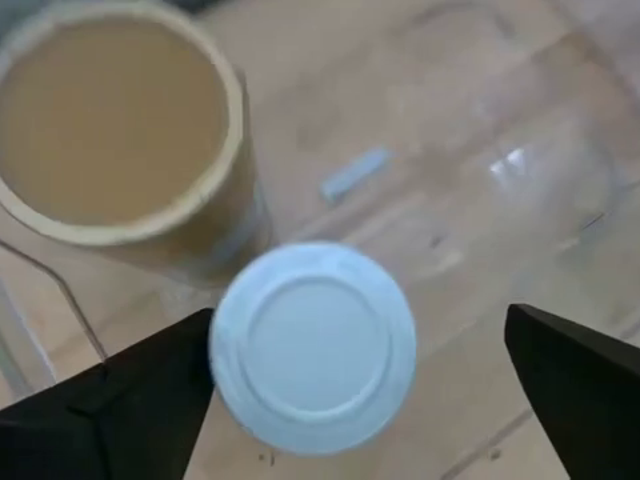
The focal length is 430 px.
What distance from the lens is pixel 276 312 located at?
8.1 cm

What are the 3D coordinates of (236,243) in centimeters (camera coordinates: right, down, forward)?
(-2.7, 0.1, 13.8)

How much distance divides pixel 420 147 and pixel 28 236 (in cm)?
18.6

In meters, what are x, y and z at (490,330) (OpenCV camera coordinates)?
(0.079, 0.042, 0.200)

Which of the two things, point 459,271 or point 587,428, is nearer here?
point 587,428

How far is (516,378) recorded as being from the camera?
197 millimetres

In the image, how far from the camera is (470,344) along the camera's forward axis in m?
0.20

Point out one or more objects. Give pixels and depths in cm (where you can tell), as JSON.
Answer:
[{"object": "white-lidded jar", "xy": [311, 343], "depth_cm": 7.9}, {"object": "tan can", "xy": [110, 127]}]

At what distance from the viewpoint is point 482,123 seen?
22.0 centimetres

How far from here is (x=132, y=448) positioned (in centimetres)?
6.8

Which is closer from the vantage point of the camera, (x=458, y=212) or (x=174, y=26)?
(x=174, y=26)

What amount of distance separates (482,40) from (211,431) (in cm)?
23.4

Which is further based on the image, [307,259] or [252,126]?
[252,126]

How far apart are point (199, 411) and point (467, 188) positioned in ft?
0.55

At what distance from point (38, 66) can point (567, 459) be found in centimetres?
13.2

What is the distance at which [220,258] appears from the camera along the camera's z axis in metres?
0.14

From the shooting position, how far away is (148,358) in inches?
3.03

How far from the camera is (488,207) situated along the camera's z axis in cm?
21.1
